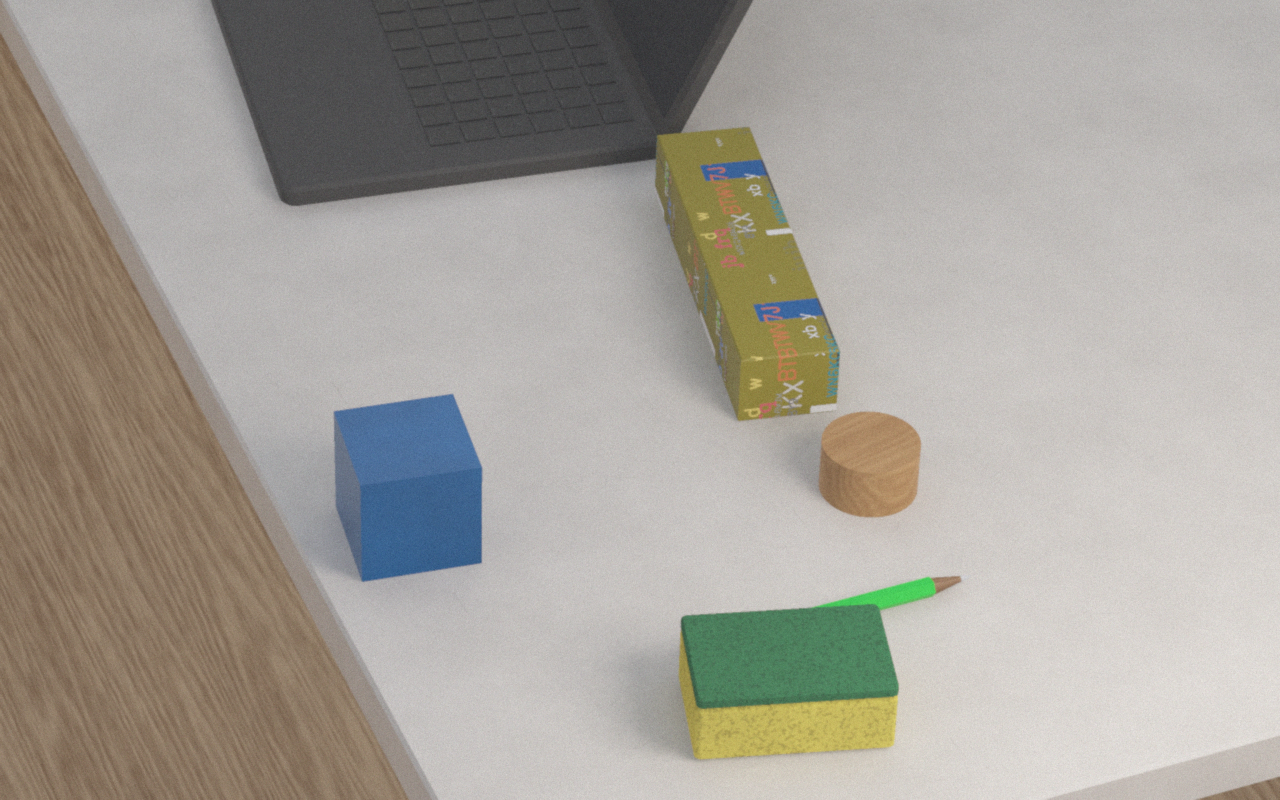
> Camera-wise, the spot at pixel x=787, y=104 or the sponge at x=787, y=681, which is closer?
the sponge at x=787, y=681
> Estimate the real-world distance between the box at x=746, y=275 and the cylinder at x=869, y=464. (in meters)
around 0.15 m
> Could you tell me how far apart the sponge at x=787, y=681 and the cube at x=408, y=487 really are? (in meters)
around 0.21 m
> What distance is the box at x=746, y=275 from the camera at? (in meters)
around 2.11 m
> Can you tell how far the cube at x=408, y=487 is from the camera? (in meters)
around 1.95 m
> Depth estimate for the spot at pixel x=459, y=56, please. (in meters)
around 2.31 m
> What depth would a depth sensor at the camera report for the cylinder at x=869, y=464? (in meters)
around 2.01 m
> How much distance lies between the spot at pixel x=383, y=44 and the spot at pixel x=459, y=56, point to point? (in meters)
around 0.04 m
